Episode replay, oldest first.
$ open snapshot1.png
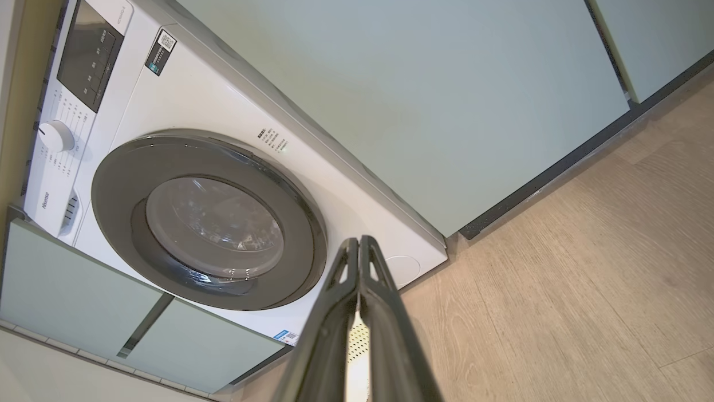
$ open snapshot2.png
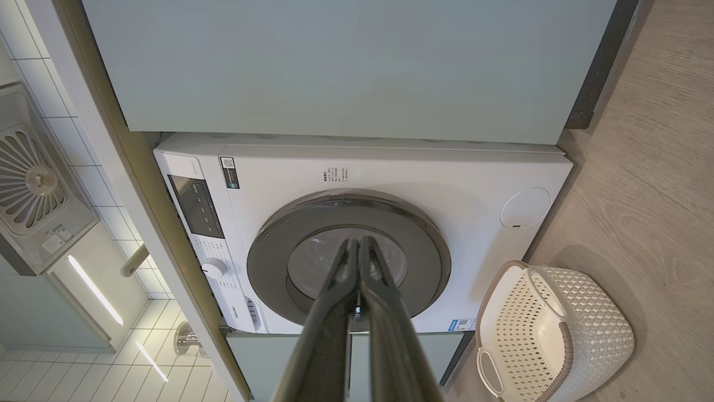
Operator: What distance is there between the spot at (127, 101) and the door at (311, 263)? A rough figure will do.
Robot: 0.49 metres
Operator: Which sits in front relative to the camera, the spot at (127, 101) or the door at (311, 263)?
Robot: the spot at (127, 101)
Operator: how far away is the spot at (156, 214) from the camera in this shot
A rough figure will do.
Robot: 0.59 metres
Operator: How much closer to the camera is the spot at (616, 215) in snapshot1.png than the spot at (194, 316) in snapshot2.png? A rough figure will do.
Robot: 0.29 metres
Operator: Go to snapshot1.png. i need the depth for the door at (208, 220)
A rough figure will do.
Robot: 0.64 metres
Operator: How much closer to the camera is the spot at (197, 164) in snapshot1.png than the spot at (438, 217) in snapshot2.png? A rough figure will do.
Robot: 0.11 metres
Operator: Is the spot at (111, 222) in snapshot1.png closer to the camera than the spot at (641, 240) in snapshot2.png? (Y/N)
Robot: N
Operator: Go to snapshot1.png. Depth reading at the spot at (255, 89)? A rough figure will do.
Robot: 0.45 metres
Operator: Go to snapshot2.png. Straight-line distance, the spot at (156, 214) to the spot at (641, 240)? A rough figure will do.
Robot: 0.92 metres
